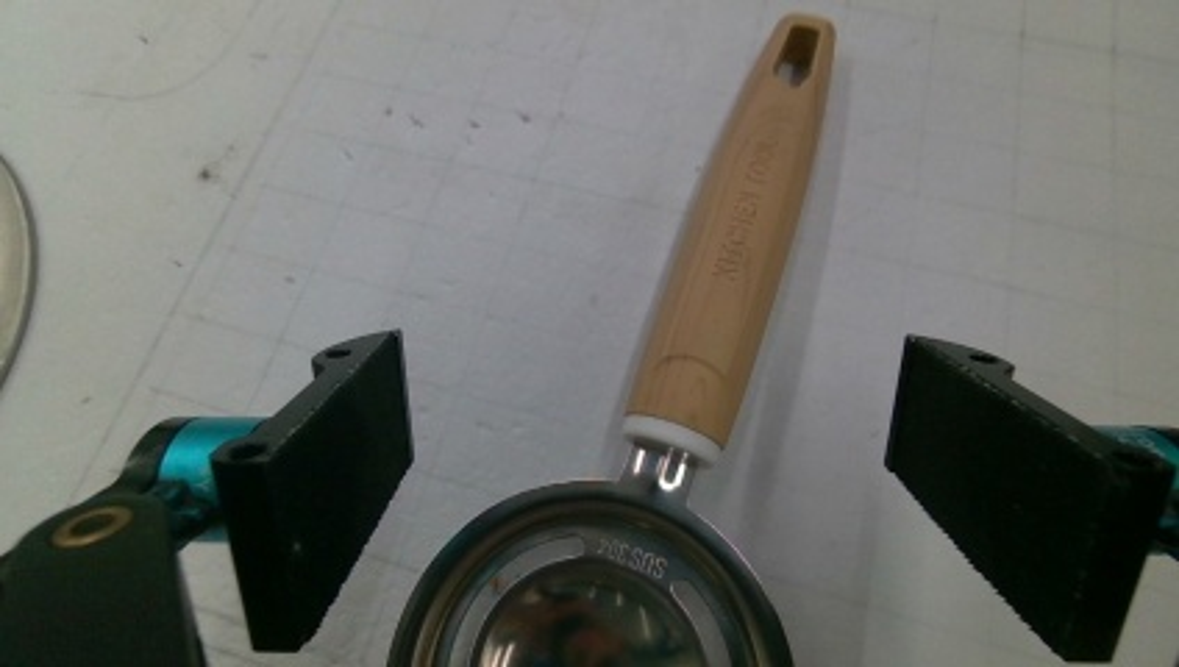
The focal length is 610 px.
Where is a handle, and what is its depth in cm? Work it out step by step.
Location: (746, 209)
Opposite edges: (688, 217), (788, 250)
Span in pixels = sqrt((788 - 688)^2 + (250 - 217)^2) = 105 px
True span ≈ 2.4 cm
Depth = focal length * true span / span in pixels = 610 * 2.4 / 105 = 13.9 cm
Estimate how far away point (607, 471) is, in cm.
13.5
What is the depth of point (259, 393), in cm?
14.4
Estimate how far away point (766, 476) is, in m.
0.133
